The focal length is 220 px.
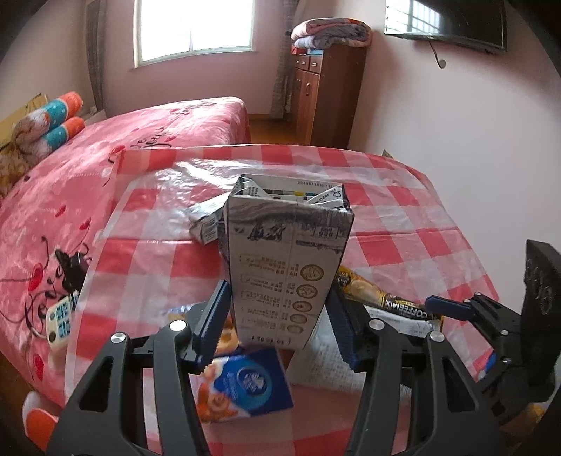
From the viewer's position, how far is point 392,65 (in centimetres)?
79.0

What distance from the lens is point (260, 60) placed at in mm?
1808

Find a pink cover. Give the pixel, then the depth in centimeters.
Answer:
(158,140), 69.3 centimeters

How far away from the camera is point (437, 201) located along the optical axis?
1.169 feet

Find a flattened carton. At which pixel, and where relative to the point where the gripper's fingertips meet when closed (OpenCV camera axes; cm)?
(205, 221), offset (-7.2, -4.3, 8.0)

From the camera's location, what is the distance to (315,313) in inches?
4.67

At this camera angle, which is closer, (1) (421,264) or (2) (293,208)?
(2) (293,208)

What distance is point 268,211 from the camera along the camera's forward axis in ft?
0.28

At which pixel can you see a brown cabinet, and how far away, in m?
(330, 94), 1.225 m

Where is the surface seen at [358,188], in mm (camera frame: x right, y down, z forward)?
(139, -70, 345)

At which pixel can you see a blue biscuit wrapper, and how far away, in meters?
[245, 382], 0.126 meters

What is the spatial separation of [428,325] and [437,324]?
14 millimetres

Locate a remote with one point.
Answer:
(61, 319)

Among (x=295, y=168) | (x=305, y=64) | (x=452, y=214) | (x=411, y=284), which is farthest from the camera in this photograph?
(x=305, y=64)

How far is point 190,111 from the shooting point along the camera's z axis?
1.02 m

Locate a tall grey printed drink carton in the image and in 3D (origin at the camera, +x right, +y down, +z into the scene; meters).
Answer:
(284, 266), at (0.003, 0.018, 0.100)

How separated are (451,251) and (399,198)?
13.6 cm

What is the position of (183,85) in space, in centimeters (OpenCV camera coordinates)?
(-105.6, -162.3, 186.2)

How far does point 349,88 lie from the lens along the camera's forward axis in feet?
3.90

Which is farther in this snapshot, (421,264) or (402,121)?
(402,121)

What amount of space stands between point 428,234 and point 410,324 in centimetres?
18.7

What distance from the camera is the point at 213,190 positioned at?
31.4cm

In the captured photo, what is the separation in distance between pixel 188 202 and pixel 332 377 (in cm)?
28.0
